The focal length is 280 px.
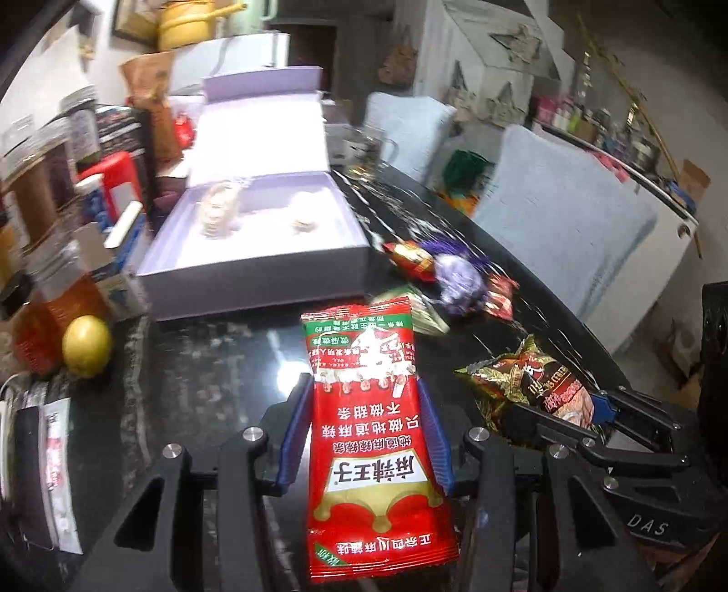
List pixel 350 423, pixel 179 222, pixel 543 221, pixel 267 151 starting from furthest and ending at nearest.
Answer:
1. pixel 543 221
2. pixel 267 151
3. pixel 179 222
4. pixel 350 423

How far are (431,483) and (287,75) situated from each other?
597 millimetres

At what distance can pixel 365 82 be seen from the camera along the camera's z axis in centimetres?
247.1

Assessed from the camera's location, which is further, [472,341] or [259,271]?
[472,341]

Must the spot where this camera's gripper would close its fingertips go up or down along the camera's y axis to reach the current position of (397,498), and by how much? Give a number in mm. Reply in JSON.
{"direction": "down", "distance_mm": 37}

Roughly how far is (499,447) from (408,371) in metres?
0.057

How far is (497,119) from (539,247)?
2141 mm

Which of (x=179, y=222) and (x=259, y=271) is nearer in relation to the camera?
(x=259, y=271)

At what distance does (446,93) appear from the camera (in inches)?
62.42

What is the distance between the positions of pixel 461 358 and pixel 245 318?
0.202 m

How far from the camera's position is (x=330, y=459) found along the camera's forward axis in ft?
0.324

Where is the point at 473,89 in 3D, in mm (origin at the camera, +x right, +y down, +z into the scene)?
(899, -1773, 1616)

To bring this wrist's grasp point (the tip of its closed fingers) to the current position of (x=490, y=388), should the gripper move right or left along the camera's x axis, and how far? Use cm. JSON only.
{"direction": "right", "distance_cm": 6.6}

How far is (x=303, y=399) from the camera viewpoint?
9.9 cm

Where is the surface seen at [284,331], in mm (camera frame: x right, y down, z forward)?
(-70, 21, 243)

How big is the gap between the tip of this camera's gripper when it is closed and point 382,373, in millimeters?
15

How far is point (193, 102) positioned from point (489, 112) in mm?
2370

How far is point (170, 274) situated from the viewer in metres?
0.203

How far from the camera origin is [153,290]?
207 millimetres

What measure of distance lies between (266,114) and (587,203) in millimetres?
679

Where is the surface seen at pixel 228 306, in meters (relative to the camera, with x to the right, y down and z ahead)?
(-0.129, -0.002, 0.248)

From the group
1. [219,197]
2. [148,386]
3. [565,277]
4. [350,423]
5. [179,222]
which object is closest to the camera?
[350,423]

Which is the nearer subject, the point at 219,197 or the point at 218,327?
the point at 218,327

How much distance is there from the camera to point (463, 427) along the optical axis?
8.2cm

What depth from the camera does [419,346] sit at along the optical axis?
0.245 m

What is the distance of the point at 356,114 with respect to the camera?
284.7 cm

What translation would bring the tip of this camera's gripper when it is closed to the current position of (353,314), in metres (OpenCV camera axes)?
(-0.004, -0.031, 0.009)
